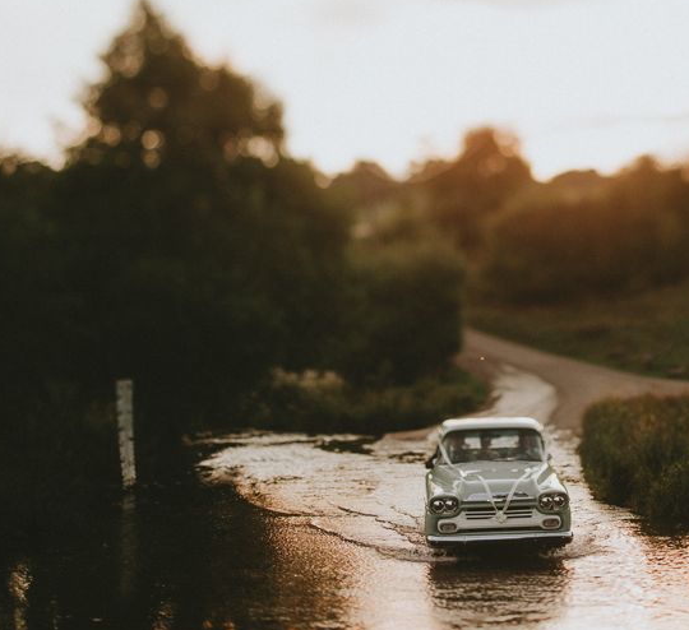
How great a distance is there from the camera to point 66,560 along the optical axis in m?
13.9

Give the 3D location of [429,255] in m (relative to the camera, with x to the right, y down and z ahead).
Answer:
(3.85, -2.69, 50.89)

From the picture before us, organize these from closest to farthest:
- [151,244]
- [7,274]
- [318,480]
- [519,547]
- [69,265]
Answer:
[519,547], [318,480], [7,274], [69,265], [151,244]

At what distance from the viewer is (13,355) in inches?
1028

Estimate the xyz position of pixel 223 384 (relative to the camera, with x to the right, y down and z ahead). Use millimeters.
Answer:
(-3711, 2140, 34293)

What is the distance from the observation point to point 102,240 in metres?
43.8

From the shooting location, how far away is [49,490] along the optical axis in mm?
16910

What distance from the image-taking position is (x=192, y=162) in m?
50.9

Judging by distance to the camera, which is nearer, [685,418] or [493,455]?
[493,455]

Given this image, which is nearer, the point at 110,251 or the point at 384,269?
the point at 110,251

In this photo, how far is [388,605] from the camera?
11.2 meters

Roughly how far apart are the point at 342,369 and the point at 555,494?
3382cm

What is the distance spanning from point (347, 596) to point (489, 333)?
52939 mm

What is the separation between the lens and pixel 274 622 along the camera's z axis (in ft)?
34.5

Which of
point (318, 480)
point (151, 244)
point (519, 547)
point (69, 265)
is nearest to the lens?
point (519, 547)

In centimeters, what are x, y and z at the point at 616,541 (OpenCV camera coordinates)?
(352, 293, 1446)

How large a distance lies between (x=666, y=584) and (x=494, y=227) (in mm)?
59504

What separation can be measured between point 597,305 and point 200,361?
123 feet

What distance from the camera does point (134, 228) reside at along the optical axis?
4711 cm

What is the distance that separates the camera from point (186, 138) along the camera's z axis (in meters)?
51.8

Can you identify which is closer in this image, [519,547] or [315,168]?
[519,547]

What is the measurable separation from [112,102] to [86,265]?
592 inches

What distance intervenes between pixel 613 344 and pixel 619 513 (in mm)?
39505
